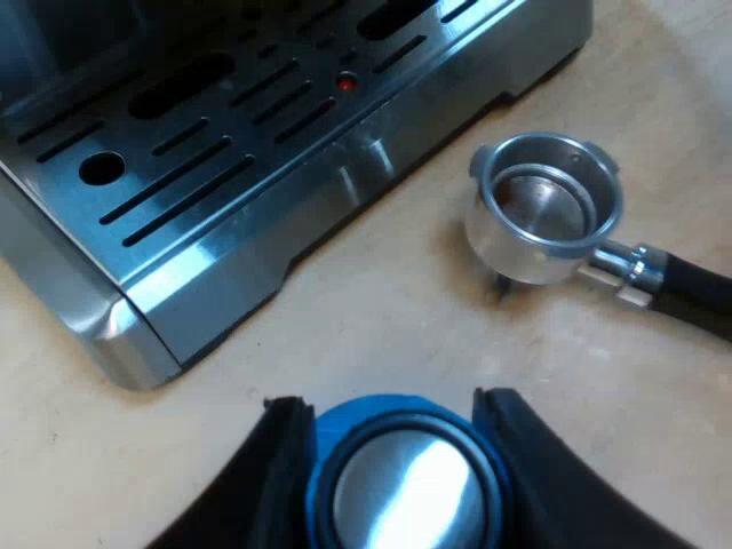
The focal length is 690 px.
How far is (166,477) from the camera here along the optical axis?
28.4 centimetres

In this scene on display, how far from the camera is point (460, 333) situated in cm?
31.9

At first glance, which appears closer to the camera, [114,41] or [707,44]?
[114,41]

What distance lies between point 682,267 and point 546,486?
0.796 feet

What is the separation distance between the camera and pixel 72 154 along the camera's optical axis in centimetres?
29.8

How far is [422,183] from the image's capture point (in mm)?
365

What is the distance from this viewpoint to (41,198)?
11.24 inches

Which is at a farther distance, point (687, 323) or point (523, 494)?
point (687, 323)

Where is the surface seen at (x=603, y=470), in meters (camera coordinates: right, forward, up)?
(0.094, 0.287, -0.074)

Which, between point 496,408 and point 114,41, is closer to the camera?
point 496,408

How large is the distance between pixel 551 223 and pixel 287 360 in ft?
0.428

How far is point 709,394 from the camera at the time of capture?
12.02 inches

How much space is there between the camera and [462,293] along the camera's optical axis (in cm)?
33.0

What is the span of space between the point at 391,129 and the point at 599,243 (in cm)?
10.7

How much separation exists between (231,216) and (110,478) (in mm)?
117

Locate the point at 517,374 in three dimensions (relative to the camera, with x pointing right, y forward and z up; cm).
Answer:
(6.3, 30.9, -3.7)

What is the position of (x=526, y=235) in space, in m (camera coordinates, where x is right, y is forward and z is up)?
(0.058, 0.267, 0.022)

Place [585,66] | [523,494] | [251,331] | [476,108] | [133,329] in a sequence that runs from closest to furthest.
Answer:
[523,494], [133,329], [251,331], [476,108], [585,66]

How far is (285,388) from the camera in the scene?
0.304m

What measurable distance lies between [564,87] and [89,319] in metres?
0.288

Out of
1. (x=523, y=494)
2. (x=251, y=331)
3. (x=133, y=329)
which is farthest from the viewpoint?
(x=251, y=331)

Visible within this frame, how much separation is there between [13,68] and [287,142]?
0.398ft

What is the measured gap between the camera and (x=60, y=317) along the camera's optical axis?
0.263 meters
